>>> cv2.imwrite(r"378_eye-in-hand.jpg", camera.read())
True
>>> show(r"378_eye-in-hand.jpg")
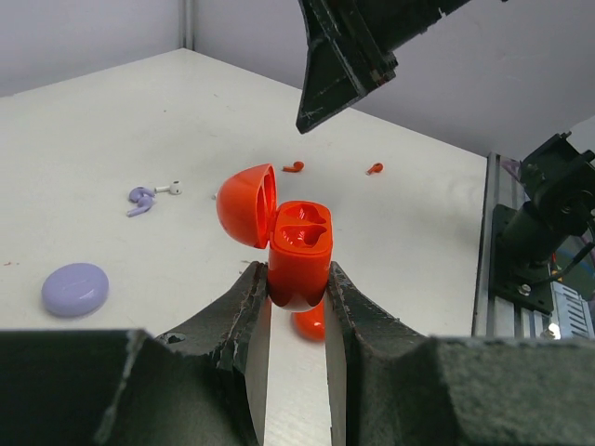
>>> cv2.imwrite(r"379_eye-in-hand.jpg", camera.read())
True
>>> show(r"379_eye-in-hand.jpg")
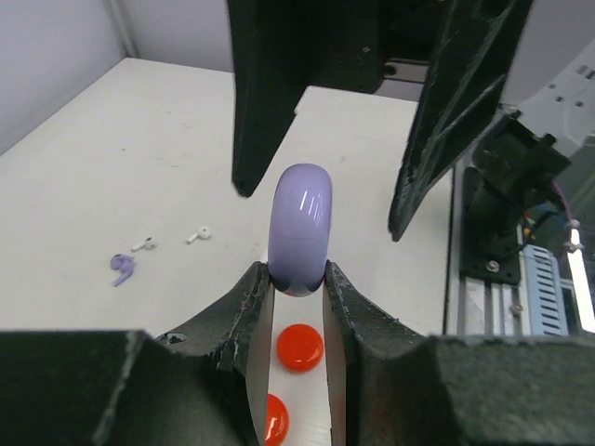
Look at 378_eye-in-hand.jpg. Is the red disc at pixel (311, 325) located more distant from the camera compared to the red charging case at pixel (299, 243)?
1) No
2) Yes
2
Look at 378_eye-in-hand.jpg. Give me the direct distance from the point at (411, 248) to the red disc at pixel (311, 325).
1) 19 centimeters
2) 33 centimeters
1
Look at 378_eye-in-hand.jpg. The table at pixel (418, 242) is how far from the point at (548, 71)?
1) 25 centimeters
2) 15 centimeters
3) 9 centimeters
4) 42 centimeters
4
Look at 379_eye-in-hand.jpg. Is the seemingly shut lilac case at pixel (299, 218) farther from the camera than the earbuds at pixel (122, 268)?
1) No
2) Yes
1
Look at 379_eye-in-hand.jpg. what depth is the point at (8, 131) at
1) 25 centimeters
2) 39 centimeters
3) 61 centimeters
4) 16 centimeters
3
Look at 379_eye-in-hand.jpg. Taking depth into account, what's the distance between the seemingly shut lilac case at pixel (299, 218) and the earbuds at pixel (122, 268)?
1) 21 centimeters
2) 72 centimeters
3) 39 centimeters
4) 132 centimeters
3
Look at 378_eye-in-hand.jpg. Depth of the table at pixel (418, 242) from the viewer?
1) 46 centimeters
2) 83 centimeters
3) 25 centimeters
1
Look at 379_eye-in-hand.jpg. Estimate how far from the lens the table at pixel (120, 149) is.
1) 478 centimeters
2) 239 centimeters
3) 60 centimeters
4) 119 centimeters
3
